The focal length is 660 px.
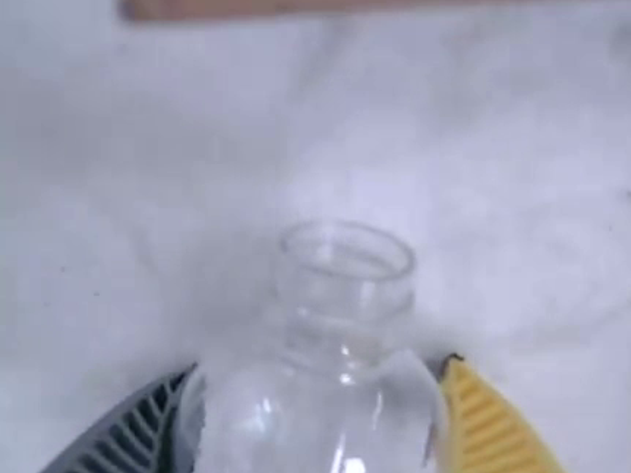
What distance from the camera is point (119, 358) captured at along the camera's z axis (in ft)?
0.406

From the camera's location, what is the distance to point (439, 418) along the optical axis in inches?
4.90

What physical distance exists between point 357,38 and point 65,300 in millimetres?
69

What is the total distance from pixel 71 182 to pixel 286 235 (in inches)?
1.50

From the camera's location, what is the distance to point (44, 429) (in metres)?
0.129

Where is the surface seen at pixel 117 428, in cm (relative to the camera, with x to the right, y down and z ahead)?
(-3.5, 3.4, 11.4)

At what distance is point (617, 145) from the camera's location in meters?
0.115

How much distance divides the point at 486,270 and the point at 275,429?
0.167 feet

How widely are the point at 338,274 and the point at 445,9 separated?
4.9cm

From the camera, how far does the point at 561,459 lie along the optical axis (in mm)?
138

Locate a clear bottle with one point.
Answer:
(312, 467)

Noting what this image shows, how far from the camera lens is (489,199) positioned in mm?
117

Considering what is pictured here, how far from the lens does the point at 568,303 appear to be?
125mm

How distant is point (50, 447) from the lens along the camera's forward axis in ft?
0.426

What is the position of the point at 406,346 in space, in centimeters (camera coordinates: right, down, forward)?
(1.8, 2.2, 13.0)
